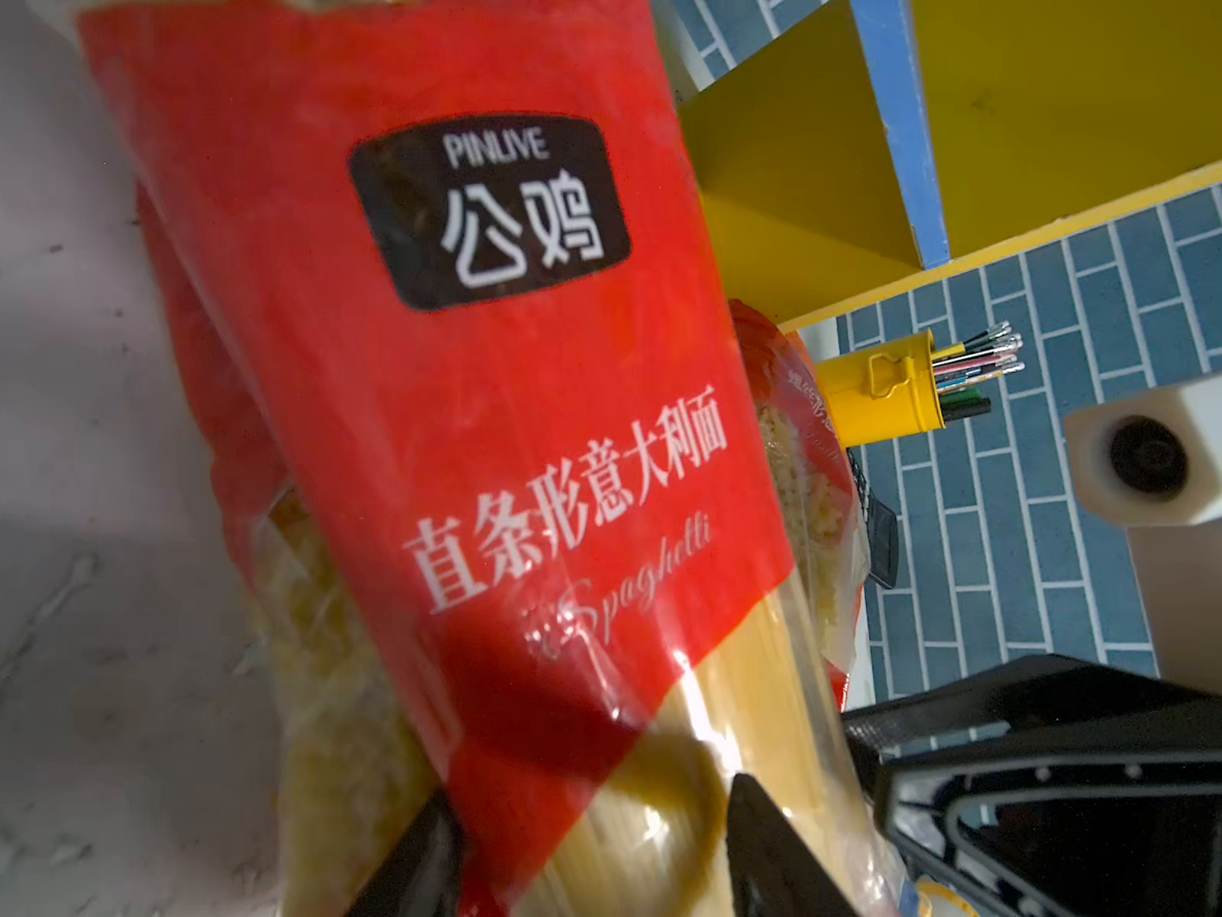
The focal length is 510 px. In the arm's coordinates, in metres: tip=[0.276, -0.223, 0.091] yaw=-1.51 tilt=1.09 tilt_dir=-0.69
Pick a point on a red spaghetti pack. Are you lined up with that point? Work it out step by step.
Red spaghetti pack: at (513, 398)
Going straight down, the gripper lands at: (587, 799)
Offset right in the image ≈ -0.034 m
Offset up in the image ≈ 0.058 m
Image right, in the arm's axes = (cos(yaw), sin(yaw)) = (cos(-1.51), sin(-1.51)) = (0.061, -0.998)
Image up, in the arm's axes = (-sin(yaw), cos(yaw)) = (0.998, 0.061)
Move = offset right × image right + offset up × image up = -0.034 × (0.061, -0.998) + 0.058 × (0.998, 0.061) = (0.056, 0.037) m
New position = tip + move = (0.276, -0.223) + (0.056, 0.037) = (0.332, -0.186) m
Length of the move = √(0.056² + 0.037²) = 0.067 m
Lined up (within 0.02 m)? 0.067 ≥ 0.02, so no
